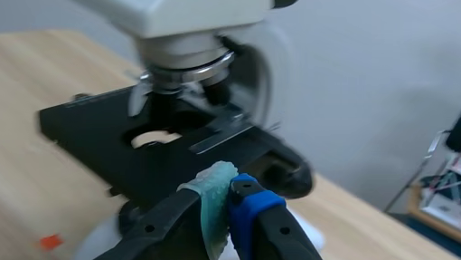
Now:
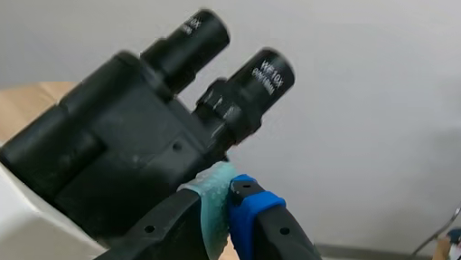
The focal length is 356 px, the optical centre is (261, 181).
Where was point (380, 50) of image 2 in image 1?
[355, 12]
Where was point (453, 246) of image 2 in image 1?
[425, 189]
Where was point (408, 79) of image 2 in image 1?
[380, 40]
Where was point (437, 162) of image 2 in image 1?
[406, 119]
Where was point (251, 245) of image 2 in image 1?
on the gripper
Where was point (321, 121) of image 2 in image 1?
[303, 82]
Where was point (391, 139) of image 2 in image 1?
[366, 98]
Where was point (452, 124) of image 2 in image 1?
[418, 82]
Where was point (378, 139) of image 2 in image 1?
[354, 99]
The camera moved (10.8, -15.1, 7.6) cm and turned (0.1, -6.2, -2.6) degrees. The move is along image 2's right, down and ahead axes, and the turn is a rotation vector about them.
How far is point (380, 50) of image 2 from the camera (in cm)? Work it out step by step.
Same point in image 1: (355, 12)
Lens distortion: small
With the camera's turn undone = (355, 12) rotated by (-0.1, 6.2, 2.6) degrees = (405, 12)
Disparity in y = 12 - 50 = -38 px
Pixels from centre = 12 - 181 = -169 px
Depth = (focal length × move down - pixels from centre × move ahead) / disparity = (356 × (-15.1) - (-169) × 7.6) / (-38) = (-5375.6 - (-1284.4)) / (-38) = -4091.2 / (-38) = 107.7 cm
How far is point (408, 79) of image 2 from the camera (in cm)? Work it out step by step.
Same point in image 1: (380, 40)
Lens distortion: small
With the camera's turn undone = (380, 40) rotated by (-0.1, 6.2, 2.6) degrees = (431, 41)
Disparity in y = 41 - 79 = -38 px
Pixels from centre = 41 - 181 = -140 px
Depth = (focal length × move down - pixels from centre × move ahead) / disparity = (356 × (-15.1) - (-140) × 7.6) / (-38) = (-5375.6 - (-1064)) / (-38) = -4311.6 / (-38) = 113.5 cm
